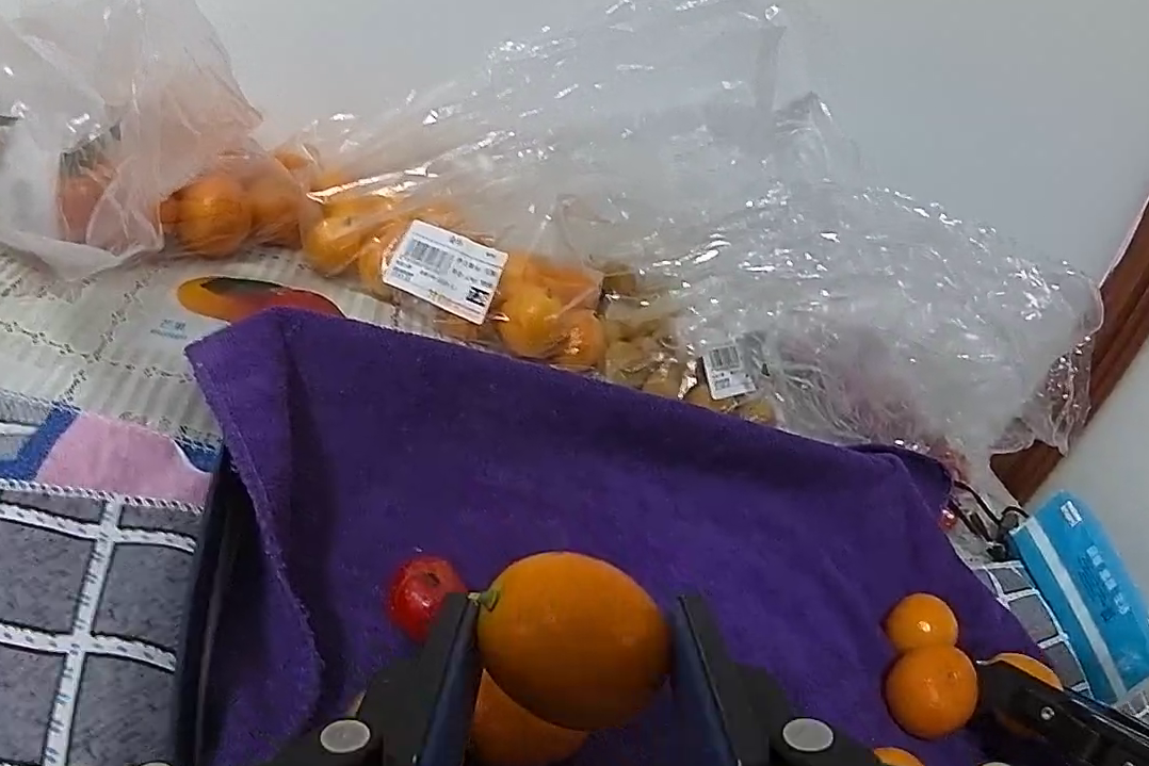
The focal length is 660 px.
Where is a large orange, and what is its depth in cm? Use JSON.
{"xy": [569, 636], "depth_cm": 10.5}
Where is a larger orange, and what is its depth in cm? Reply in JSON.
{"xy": [510, 742], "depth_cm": 14.3}
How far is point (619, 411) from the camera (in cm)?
27.0
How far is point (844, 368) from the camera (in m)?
0.350
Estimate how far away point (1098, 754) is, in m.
0.142
